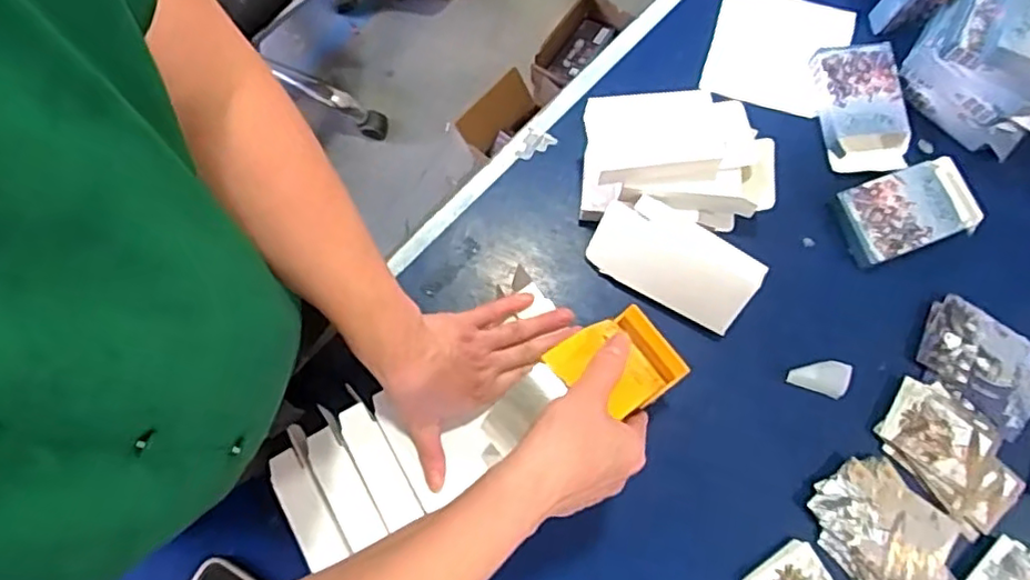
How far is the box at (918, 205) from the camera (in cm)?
67.2
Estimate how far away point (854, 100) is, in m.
0.68
